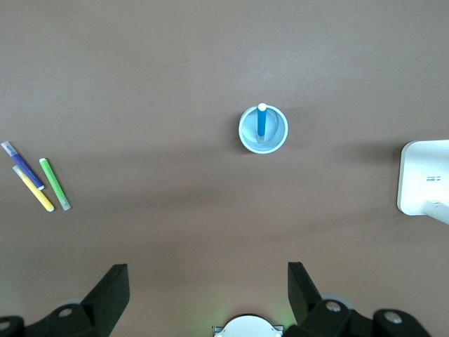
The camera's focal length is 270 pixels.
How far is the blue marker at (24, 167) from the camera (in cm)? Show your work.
Actual size ≈ 13.4 cm
Endpoints: (3, 142), (42, 189)
Size in pixels = √((42 - 3)² + (189 - 142)²) = 61 px
Depth = focal length · actual size / size in pixels = 270 · 13.4 / 61 = 59.3 cm
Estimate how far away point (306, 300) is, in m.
0.114
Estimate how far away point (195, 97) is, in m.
0.585
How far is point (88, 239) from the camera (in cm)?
67.5
